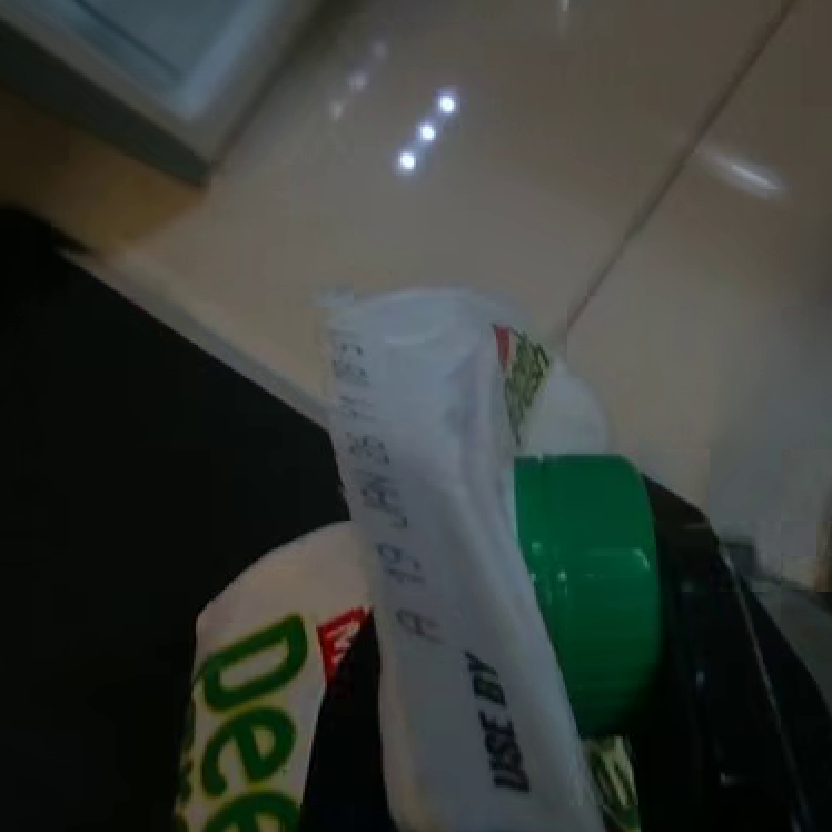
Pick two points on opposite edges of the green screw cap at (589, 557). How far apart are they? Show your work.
True size ~ 2.6 cm
Edge pixels: (579, 453), (607, 734)
Size in the image = sqrt((607 - 579)**2 + (734 - 453)**2) = 282 px
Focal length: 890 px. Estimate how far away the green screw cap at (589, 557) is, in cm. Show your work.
Depth = focal length * true size / size in the image = 890 * 2.6 / 282 = 8.2 cm
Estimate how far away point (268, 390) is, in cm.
59.7
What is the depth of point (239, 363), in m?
0.604
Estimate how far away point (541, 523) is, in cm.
7.8
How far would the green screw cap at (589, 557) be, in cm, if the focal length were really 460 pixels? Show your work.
Depth = focal length * true size / size in the image = 460 * 2.6 / 282 = 4.2 cm
